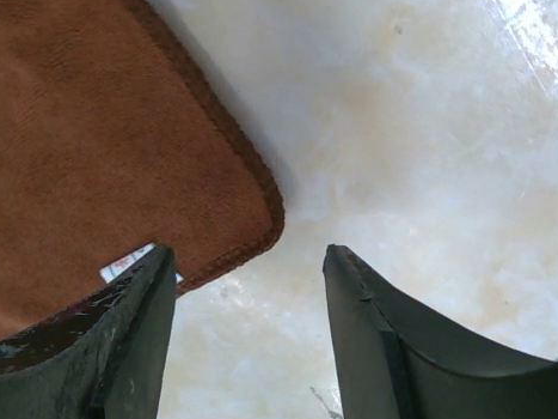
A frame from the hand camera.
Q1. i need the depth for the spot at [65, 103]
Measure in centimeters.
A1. 16.1

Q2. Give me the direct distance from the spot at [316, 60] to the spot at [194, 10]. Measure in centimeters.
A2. 3.8

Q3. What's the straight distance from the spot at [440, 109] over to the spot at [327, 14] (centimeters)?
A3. 4.3

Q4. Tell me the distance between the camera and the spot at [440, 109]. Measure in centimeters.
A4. 15.0

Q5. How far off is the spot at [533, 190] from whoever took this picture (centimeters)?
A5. 15.9

